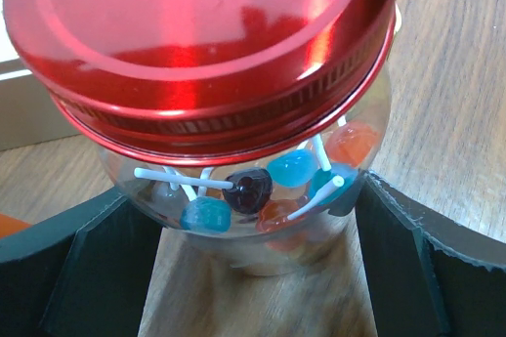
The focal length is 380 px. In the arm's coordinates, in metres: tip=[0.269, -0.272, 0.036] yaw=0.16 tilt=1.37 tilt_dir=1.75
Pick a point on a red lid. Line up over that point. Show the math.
Red lid: pixel (201, 18)
Going straight down, the gripper lands at: (261, 176)
Gap right in the image ≈ 0.006 m (as if seen from straight overhead; perspective puts the point's pixel left of the landing spot)
Gap up in the image ≈ -0.015 m (as if seen from straight overhead; perspective puts the point's pixel above the landing spot)
Image right, in the arm's axes = (cos(yaw), sin(yaw)) = (cos(0.16), sin(0.16)) = (0.987, 0.159)
Image up, in the arm's axes = (-sin(yaw), cos(yaw)) = (-0.159, 0.987)
Move = gap right * image right + gap up * image up = 0.006 * (0.987, 0.159) + (-0.015) * (-0.159, 0.987) = (0.008, -0.014) m
New position = tip + move = (0.269, -0.272) + (0.008, -0.014) = (0.277, -0.286) m
Length of the move = sqrt(0.008^2 + (-0.014)^2) = 0.016 m
Lined up before moving (within 0.02 m)? 0.016 < 0.02, so yes
